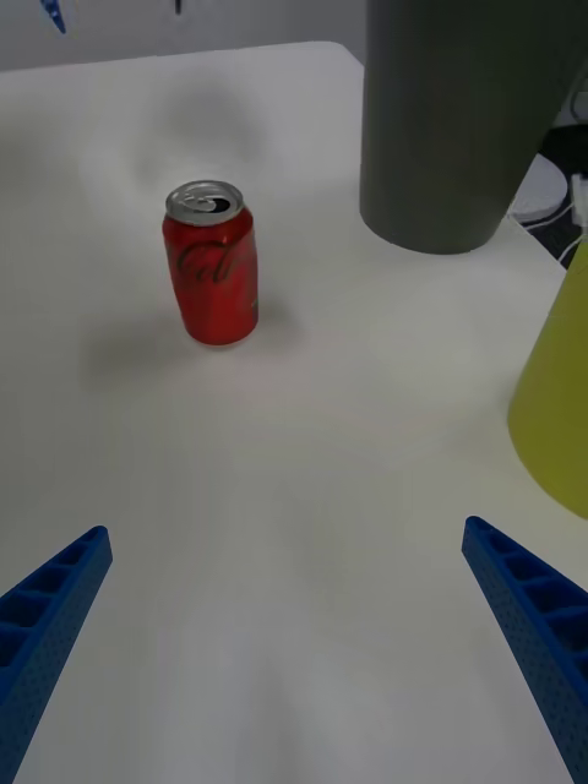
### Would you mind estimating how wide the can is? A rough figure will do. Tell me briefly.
The real-world width of the can is close to 0.07 metres.

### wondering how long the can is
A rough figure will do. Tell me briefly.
At its longest, the can measures roughly 0.13 metres.

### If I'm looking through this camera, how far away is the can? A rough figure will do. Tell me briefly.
The can appears at a camera distance of 0.33 metres.

